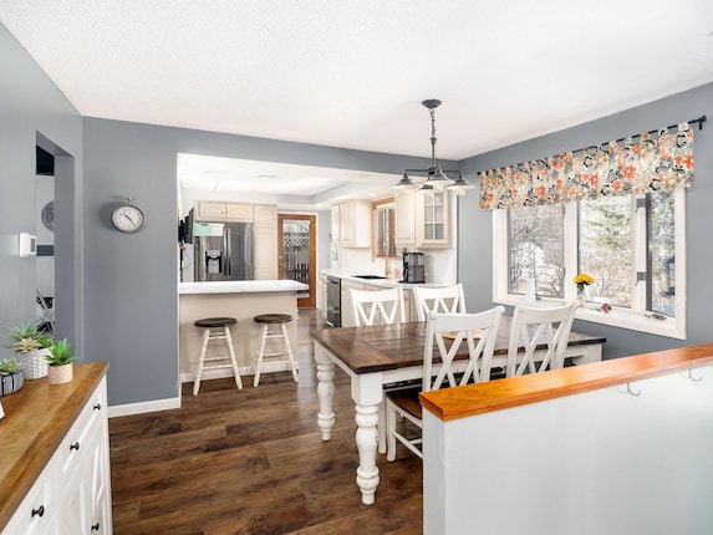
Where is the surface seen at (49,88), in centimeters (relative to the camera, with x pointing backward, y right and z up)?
(-247, -183, 106)

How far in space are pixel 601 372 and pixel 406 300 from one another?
11.5ft

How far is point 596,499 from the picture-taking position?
1.45 meters

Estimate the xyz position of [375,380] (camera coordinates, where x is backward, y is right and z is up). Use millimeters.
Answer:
(-2160, 102, -600)

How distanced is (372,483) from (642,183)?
261cm

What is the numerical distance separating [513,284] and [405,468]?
233cm

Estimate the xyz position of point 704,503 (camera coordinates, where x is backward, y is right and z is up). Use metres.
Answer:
(-1.71, 1.51, -1.02)

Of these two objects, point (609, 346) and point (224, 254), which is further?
point (224, 254)

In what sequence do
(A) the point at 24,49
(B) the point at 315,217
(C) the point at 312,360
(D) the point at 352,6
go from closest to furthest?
(D) the point at 352,6, (A) the point at 24,49, (C) the point at 312,360, (B) the point at 315,217

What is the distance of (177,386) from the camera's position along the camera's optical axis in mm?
3530

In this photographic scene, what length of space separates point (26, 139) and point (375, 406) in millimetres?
2259

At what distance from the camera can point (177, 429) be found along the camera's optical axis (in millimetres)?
3095

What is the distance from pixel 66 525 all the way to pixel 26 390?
493 millimetres

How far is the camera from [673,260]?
8.93 ft

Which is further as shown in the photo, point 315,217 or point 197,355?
point 315,217

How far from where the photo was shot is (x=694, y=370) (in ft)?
5.44

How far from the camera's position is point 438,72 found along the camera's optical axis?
2.36 m

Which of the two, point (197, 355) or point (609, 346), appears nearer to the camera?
point (609, 346)

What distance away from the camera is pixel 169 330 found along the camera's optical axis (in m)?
3.50

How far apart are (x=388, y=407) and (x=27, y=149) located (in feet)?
8.05

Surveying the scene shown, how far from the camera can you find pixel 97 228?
10.7 ft

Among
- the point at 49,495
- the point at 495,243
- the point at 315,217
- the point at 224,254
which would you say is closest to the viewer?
the point at 49,495

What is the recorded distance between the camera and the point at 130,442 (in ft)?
9.51
